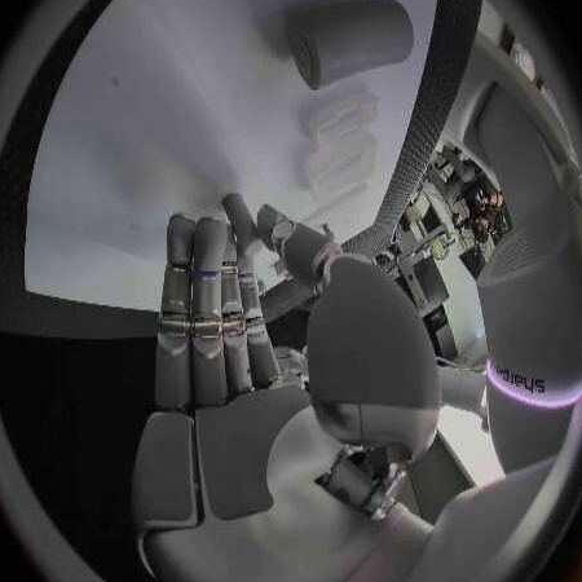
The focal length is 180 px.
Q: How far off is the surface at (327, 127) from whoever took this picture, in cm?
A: 10.8 cm
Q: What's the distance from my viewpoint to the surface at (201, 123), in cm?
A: 7.0 cm
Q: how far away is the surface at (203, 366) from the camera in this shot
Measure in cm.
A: 7.4 cm
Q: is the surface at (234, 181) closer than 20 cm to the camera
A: yes
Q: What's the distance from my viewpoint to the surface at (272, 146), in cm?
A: 10.6 cm
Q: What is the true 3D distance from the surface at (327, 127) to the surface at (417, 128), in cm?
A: 13.9 cm
